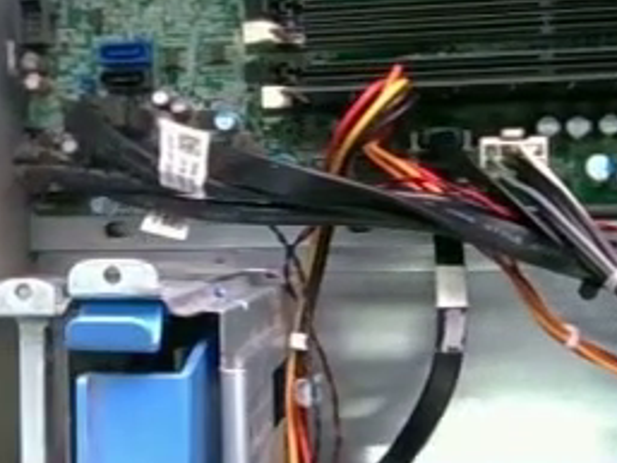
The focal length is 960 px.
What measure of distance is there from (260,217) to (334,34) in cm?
8.1

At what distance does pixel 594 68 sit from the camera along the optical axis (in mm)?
295

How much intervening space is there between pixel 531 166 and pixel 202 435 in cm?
12.7

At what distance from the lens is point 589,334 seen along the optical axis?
0.317 m

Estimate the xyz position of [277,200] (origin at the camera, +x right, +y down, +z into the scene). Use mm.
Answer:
(-8, -8, 244)

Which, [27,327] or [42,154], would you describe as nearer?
[27,327]

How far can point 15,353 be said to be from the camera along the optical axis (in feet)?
1.060

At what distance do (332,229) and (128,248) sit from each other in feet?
0.316

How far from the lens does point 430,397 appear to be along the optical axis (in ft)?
0.878

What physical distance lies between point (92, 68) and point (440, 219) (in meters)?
0.139

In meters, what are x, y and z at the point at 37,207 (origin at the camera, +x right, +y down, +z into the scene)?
(-0.093, -0.008, 0.319)

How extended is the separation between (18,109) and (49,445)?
166 mm

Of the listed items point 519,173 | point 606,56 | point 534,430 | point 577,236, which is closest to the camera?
point 577,236

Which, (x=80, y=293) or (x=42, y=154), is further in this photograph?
(x=42, y=154)

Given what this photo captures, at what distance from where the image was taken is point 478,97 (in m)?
0.296

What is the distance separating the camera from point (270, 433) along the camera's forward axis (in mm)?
226

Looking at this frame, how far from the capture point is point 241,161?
0.241 m

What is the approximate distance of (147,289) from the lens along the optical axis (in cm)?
17.3

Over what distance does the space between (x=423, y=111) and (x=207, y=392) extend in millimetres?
146

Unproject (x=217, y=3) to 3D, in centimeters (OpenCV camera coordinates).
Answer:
(-3.0, -7.5, 31.4)

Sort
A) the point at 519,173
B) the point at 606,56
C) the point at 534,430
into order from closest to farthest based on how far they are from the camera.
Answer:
1. the point at 519,173
2. the point at 606,56
3. the point at 534,430

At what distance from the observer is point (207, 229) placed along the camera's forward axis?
0.319 meters

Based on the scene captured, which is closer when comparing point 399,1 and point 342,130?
point 342,130
